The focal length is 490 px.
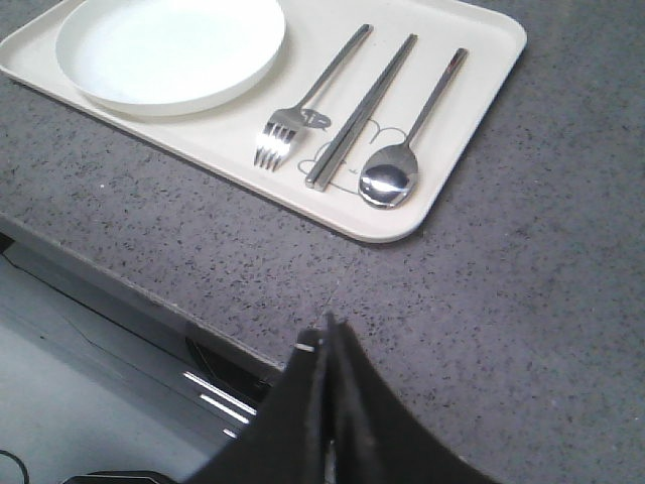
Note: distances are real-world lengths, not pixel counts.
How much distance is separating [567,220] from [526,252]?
4.0cm

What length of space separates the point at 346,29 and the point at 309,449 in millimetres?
422

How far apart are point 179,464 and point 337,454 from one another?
1.01 meters

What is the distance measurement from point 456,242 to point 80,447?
981 mm

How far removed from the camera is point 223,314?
11.23 inches

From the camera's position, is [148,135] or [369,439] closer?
[369,439]

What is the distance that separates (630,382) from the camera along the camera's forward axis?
0.26 m

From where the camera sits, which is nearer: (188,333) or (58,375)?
(188,333)

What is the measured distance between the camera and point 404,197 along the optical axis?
0.33 m

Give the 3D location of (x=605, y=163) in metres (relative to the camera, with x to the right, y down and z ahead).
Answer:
(0.199, -0.046, 0.348)

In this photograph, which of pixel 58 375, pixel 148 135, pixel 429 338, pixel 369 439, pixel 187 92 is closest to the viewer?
pixel 369 439

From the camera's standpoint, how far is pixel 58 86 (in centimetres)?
39.5

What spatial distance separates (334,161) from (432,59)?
5.61 inches

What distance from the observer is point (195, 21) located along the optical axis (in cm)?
43.8

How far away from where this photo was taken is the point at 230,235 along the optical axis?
317 mm

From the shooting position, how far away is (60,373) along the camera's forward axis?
1.08 metres

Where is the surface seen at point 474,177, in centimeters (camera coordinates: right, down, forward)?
(10.7, -3.6, 34.3)

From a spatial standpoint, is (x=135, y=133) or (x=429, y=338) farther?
(x=135, y=133)

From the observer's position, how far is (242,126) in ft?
1.21

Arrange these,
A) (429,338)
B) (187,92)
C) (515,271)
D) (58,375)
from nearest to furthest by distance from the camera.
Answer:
(429,338)
(515,271)
(187,92)
(58,375)

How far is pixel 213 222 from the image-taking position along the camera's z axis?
323 millimetres

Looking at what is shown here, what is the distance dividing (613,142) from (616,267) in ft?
0.36

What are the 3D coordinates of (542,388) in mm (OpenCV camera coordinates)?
(116, 82, 260)
